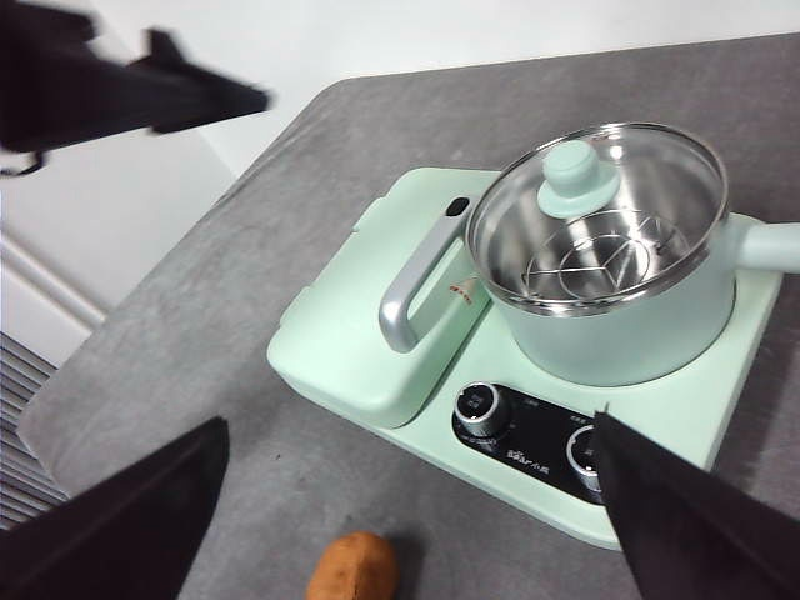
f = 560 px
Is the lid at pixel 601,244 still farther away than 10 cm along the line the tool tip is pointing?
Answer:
yes
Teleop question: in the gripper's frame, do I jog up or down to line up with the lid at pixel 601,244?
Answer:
Move down.
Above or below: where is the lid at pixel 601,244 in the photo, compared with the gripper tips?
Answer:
The lid at pixel 601,244 appears above the gripper tips in the photo.
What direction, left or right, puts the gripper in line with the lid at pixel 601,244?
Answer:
For the lid at pixel 601,244, it's right.
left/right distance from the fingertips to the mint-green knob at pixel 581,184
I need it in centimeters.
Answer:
9.8 cm to the right.
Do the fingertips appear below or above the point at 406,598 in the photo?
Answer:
In the photo, the fingertips are above the point at 406,598.
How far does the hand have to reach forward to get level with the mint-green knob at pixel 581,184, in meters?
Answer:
0.222 m along the approach axis.
